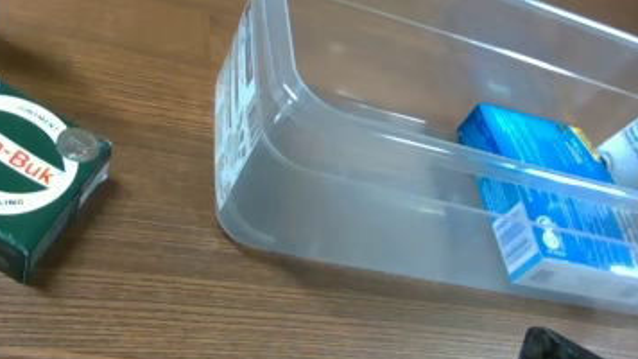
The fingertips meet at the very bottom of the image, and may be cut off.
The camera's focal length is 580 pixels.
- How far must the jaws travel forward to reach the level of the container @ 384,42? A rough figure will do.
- 25 cm
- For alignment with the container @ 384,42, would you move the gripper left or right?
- right
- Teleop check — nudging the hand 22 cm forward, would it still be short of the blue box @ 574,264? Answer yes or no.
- no
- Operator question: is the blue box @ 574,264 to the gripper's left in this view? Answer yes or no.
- no
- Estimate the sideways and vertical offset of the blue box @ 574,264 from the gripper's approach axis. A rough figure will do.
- 16 cm right and 10 cm down
